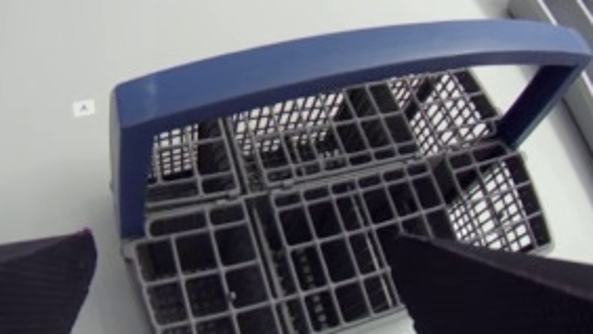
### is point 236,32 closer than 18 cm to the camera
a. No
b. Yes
a.

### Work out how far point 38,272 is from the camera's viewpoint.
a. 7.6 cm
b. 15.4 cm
a.

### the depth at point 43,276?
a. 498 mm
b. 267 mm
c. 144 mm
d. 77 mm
d.

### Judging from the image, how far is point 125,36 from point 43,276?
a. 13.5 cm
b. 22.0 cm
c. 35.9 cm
c.

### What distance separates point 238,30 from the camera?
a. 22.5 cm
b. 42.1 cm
b.

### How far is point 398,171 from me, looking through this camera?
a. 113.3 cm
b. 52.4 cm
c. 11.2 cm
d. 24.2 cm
d.

